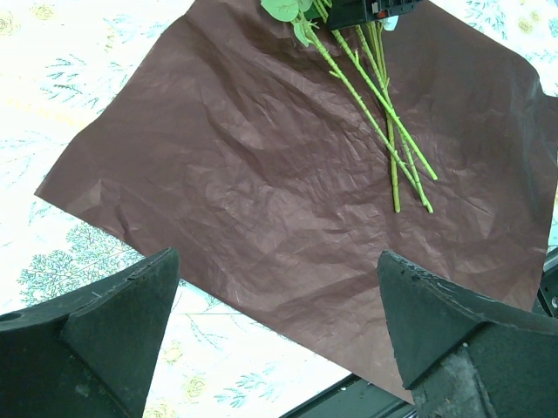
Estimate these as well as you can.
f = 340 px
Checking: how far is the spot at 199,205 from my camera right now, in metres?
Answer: 0.348m from the camera.
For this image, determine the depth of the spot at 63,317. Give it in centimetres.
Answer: It's about 7.3cm away.
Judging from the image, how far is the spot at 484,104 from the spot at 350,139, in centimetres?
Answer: ~23.7cm
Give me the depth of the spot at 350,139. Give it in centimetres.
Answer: 41.8cm from the camera.
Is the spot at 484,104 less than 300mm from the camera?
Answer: No.
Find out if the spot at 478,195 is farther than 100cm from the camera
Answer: No.
